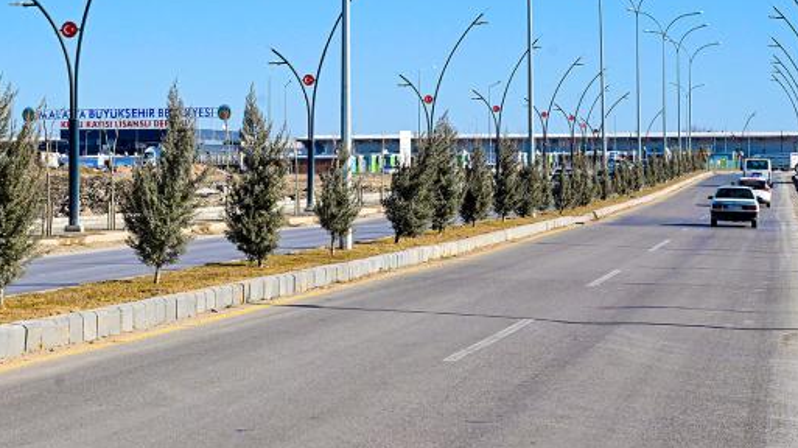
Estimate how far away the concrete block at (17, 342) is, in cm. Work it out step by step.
Edges: (17, 324), (15, 356)
Real size ≈ 32.5 cm
Size in the image = √((17 - 15)² + (356 - 324)²) = 32 px
Focal length ≈ 1090 px
Depth = focal length · real size / size in the image = 1090 · 32.5 / 32 = 1107.0 cm
